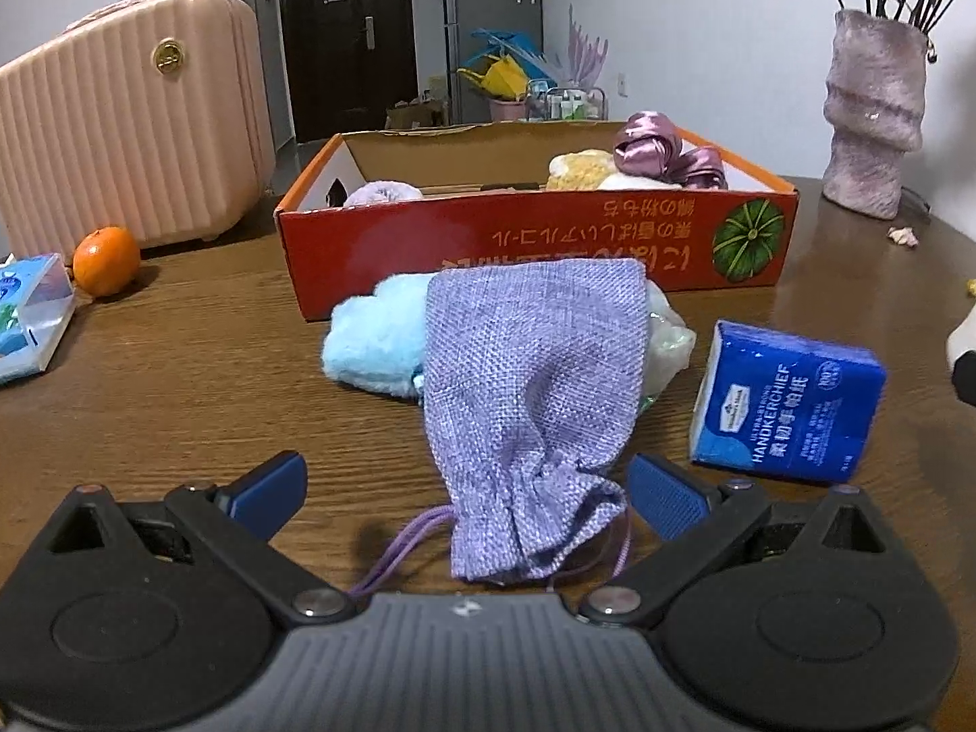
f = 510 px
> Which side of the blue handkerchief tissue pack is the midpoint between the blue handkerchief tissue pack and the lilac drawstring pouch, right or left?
left
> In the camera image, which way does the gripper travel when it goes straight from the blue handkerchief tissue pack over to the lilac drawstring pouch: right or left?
left
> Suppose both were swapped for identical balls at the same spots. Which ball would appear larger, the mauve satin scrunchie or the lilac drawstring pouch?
the lilac drawstring pouch
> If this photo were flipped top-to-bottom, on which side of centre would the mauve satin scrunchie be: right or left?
right
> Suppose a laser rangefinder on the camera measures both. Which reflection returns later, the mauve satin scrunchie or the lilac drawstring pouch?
the mauve satin scrunchie
